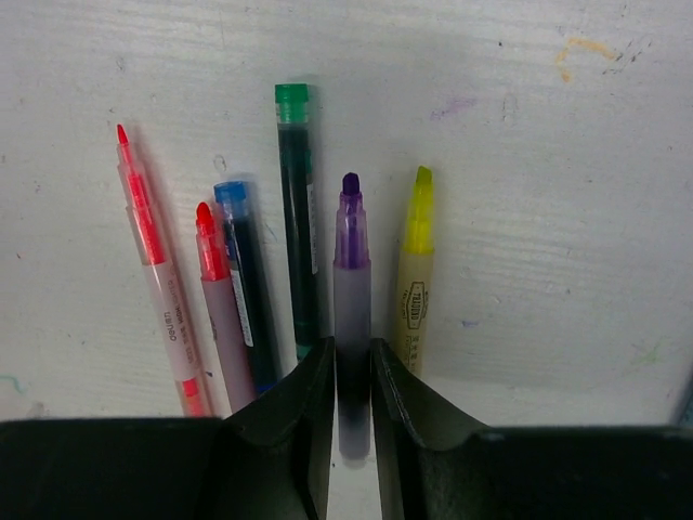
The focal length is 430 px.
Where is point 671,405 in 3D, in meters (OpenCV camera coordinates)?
(0.114, 0.050, 0.151)

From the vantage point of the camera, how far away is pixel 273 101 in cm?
12.7

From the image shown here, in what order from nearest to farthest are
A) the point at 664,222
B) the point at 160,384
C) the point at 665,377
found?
1. the point at 664,222
2. the point at 665,377
3. the point at 160,384

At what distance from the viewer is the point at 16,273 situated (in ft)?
0.533

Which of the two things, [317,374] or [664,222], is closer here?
[317,374]

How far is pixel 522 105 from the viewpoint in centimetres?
12.0

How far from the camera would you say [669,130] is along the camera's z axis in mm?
117

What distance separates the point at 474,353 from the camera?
0.152 metres

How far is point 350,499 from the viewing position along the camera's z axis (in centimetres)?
18.9

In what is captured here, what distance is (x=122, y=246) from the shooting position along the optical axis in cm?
15.2

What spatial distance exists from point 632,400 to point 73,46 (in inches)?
8.67

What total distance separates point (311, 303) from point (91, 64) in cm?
10.1

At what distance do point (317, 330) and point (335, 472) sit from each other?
0.075 m

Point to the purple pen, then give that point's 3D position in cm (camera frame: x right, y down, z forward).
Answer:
[352,260], at (-0.1, -0.2, 11.6)

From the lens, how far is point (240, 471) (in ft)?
0.143

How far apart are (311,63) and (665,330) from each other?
14.2 cm

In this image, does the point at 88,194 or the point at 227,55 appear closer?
the point at 227,55

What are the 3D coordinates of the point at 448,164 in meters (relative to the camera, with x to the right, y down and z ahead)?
(0.028, -0.031, 0.128)
